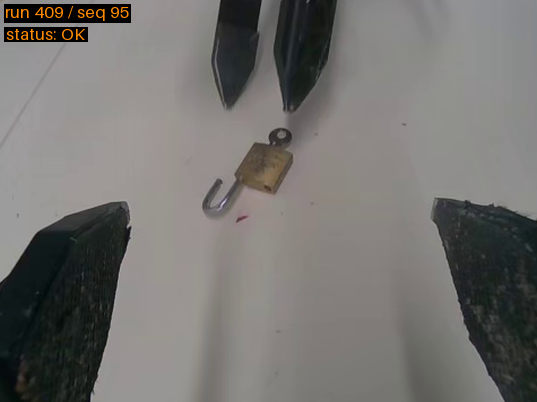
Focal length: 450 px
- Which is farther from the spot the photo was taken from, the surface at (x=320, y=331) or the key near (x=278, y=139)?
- The key near (x=278, y=139).
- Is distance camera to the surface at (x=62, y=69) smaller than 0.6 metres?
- Yes.
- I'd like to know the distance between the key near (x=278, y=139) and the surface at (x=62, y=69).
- 0.239 metres.
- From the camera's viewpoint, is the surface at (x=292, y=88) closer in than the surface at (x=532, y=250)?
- No.
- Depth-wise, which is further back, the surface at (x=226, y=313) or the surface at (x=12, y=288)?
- The surface at (x=226, y=313).
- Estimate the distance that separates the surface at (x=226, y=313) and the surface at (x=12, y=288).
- 0.138 metres.
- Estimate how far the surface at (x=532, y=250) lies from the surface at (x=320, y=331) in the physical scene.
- 0.116 metres.
